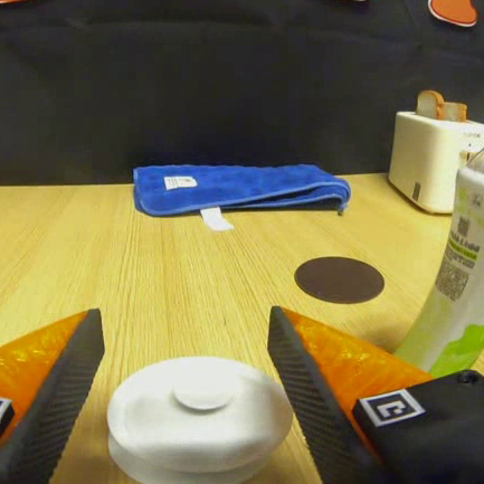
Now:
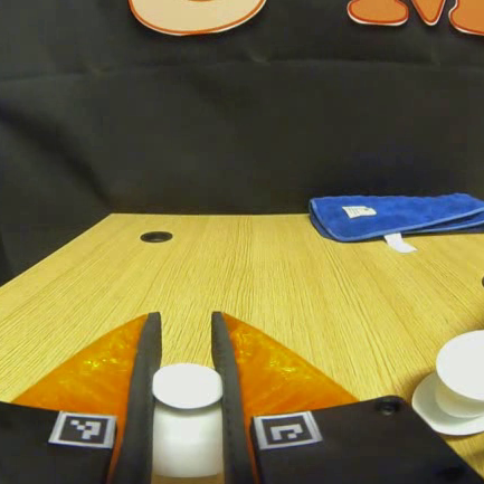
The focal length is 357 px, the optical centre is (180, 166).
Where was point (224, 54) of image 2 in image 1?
[45, 20]
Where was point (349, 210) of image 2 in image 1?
[169, 181]
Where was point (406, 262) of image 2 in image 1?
[213, 242]
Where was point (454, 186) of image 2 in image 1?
[302, 156]
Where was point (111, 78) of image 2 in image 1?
out of view
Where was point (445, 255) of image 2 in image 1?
[264, 236]
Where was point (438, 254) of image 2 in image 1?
[257, 234]
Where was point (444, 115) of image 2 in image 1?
[283, 82]
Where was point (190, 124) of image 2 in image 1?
[5, 94]
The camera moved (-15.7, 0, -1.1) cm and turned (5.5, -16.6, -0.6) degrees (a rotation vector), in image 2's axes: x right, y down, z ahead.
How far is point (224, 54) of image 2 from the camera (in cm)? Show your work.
In image 1: (45, 20)
Lens distortion: too large to triangulate
Depth ~ 63.1 cm
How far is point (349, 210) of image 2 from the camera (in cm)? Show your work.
In image 1: (169, 181)
Lens distortion: too large to triangulate
Depth ~ 60.7 cm
